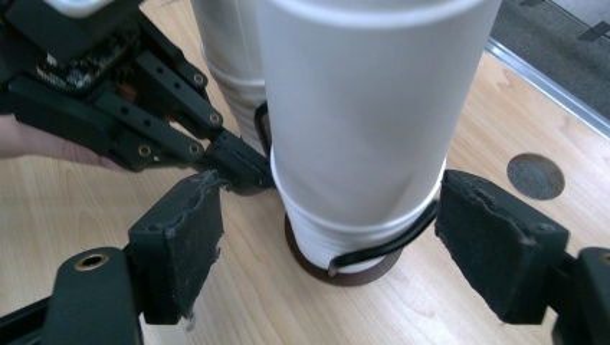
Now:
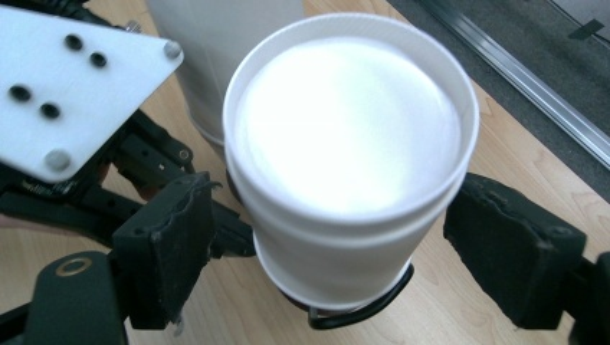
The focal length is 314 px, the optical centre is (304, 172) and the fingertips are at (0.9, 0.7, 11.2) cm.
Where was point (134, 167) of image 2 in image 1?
[150, 88]
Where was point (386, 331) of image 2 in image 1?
[410, 299]
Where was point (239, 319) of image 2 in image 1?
[255, 293]
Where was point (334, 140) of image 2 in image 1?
out of view
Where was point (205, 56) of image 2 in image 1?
out of view
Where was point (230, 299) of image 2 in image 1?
[246, 273]
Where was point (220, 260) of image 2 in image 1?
[235, 234]
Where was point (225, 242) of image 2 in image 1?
[240, 168]
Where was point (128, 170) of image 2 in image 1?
[144, 99]
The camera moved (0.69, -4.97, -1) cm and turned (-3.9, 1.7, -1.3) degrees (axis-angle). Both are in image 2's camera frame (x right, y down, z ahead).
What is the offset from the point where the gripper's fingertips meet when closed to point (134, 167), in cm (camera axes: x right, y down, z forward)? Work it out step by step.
In image 1: (150, 88)
Lens distortion: small
Corrected for the turn = (150, 88) rotated by (3.9, -1.7, 1.3) degrees = (137, 59)
Disparity in y = 59 - 167 = -108 px
Pixels from centre = 59 - 172 = -113 px
Depth = (focal length · move down - pixels from centre · move ahead) / disparity = (314 · (-4.97) - (-113) · (-1)) / (-108) = (-1560.58 - 113) / (-108) = -1673.58 / (-108) = 15.5 cm
Right of the camera = (x - centre x) · depth / focal length = (134 - 304) · 15.5 / 314 = -8.4 cm
Down from the camera = (y - centre y) · depth / focal length = (167 - 172) · 15.5 / 314 = -0.2 cm
From the fingertips = (right, down, depth) - fingertips = (-8.4, -0.2, 15.5) - (0.9, 0.7, 11.2) = (-9.3, -0.9, 4.3) cm
Between the fingers? no
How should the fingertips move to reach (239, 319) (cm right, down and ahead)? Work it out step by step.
In image 1: (255, 293)
Lens distortion: small
Corrected for the turn = (255, 293) rotated by (3.9, -1.7, 1.3) degrees = (244, 268)
Disparity in y = 268 - 319 = -51 px
Pixels from centre = 268 - 172 = 96 px
Depth = (focal length · move down - pixels from centre · move ahead) / disparity = (314 · (-4.97) - 96 · (-1)) / (-51) = (-1560.58 - (-96)) / (-51) = -1464.58 / (-51) = 28.7 cm
Right of the camera ≈ -5.9 cm
Down from the camera ≈ 13.6 cm
From the fingertips = (right, down, depth) - fingertips = (-5.9, 13.6, 28.7) - (0.9, 0.7, 11.2) = (-6.8, 12.9, 17.5) cm
Between the fingers? no
